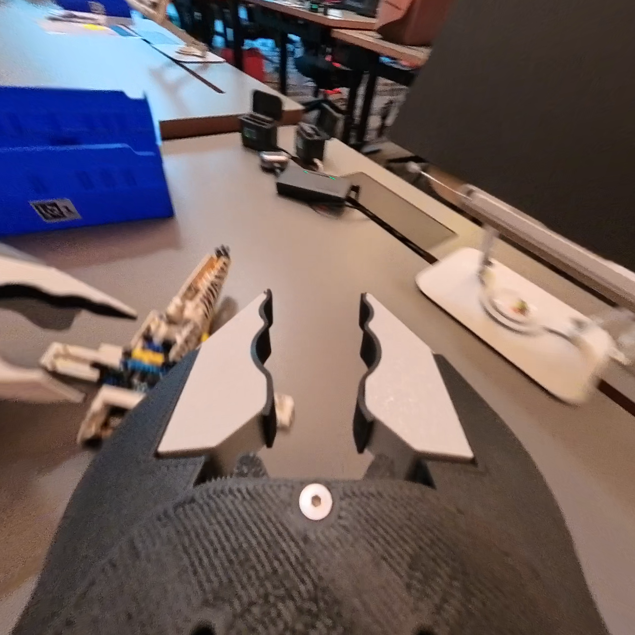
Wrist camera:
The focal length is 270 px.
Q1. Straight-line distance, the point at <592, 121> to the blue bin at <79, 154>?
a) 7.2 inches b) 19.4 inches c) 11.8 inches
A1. b

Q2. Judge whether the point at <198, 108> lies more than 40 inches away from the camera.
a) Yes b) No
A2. b

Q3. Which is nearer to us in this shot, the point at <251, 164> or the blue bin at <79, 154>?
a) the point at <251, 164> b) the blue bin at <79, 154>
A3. b

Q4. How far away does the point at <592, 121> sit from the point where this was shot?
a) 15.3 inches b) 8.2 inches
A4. b

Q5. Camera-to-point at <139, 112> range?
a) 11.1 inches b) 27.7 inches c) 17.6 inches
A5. c

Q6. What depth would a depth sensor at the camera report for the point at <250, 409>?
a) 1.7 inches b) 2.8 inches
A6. b

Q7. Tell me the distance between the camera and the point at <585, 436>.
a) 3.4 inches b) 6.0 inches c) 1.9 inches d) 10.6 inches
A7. d

